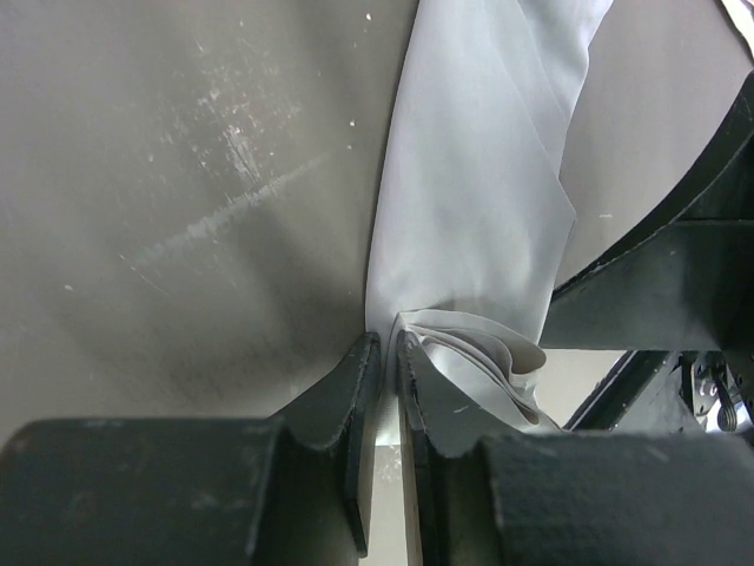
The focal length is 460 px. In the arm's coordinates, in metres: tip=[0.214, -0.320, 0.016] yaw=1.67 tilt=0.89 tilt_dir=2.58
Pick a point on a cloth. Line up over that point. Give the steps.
Cloth: at (475, 218)
Where the gripper would land: (381, 341)
Gap right in the image ≈ 0.039 m
Gap up in the image ≈ 0.038 m
Image right, in the arm's axes = (cos(yaw), sin(yaw)) = (cos(1.67), sin(1.67)) = (-0.099, 0.995)
Image up, in the arm's axes = (-sin(yaw), cos(yaw)) = (-0.995, -0.099)
Move = gap right * image right + gap up * image up = 0.039 * (-0.099, 0.995) + 0.038 * (-0.995, -0.099) = (-0.042, 0.035) m
Goal = tip + move = (0.214, -0.320) + (-0.042, 0.035) = (0.172, -0.285) m
Distance to move = sqrt((-0.042)^2 + 0.035^2) = 0.055 m
Already lined up (within 0.02 m)? 0.055 >= 0.02, so no
